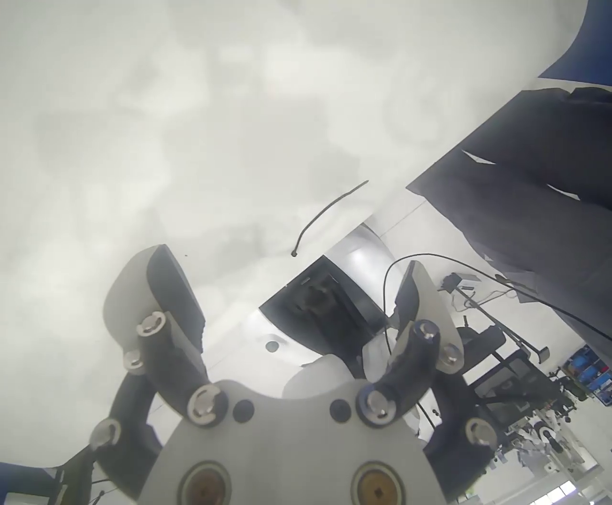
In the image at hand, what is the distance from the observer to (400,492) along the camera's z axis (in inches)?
1.84

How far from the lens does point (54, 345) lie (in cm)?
20.6

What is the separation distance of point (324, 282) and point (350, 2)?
0.78 metres

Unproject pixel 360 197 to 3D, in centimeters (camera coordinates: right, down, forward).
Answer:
(5.8, -5.0, 20.9)

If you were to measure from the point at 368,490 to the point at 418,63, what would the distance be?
9.05 inches

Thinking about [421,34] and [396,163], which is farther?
[396,163]

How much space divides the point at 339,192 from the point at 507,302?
2.47m

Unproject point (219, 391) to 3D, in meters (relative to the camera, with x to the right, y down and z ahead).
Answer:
(-0.021, 0.038, 0.061)

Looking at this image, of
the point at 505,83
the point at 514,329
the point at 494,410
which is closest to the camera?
the point at 505,83

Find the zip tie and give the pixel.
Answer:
(320, 215)

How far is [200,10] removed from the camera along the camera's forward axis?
11.3 cm

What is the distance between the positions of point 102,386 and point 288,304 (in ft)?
2.11

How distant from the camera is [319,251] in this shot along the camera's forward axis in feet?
0.76

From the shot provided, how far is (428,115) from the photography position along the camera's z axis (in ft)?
0.59

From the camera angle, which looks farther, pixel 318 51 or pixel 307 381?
pixel 307 381

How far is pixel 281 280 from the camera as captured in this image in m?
0.24

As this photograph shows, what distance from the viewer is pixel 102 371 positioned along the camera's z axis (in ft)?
0.80

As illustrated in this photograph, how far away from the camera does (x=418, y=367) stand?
7.1 cm
